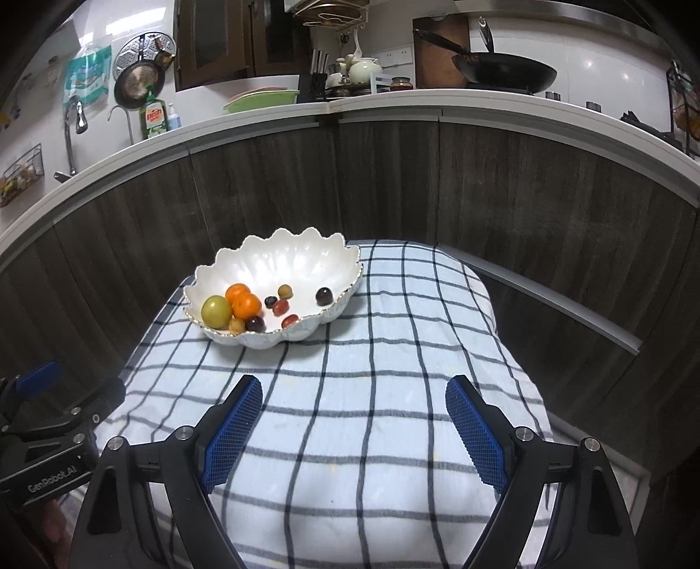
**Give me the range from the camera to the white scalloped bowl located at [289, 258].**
The camera is 0.491 m from the white scalloped bowl located at [289, 258].

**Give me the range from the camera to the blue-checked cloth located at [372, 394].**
The camera is 0.281 m from the blue-checked cloth located at [372, 394].

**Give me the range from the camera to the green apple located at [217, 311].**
The camera is 0.339 m from the green apple located at [217, 311].

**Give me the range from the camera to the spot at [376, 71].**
The camera is 0.864 m from the spot at [376, 71].

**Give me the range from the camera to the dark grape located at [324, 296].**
The camera is 0.394 m from the dark grape located at [324, 296].

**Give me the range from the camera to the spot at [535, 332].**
The camera is 0.530 m from the spot at [535, 332].

